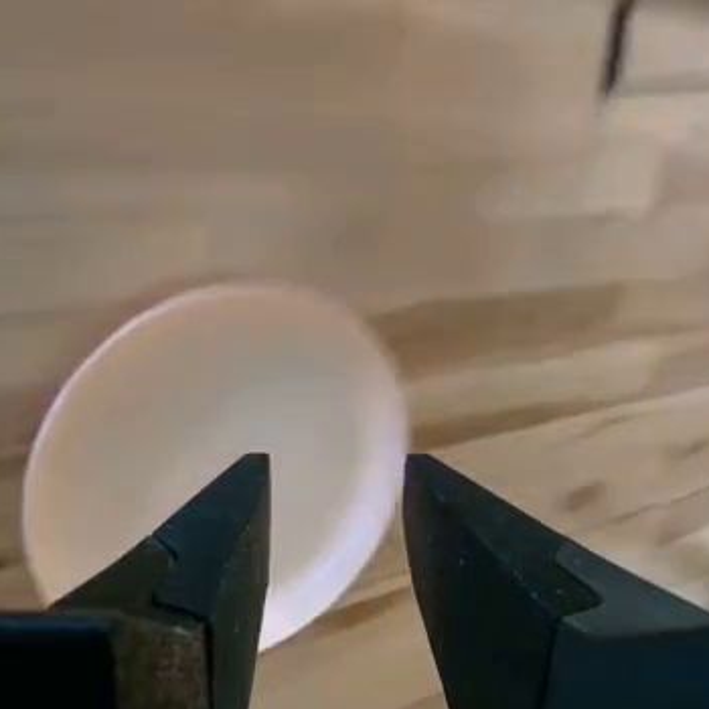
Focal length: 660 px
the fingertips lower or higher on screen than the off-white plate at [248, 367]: lower
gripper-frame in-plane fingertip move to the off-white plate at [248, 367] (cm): left 3, down 5
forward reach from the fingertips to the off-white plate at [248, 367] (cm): 19
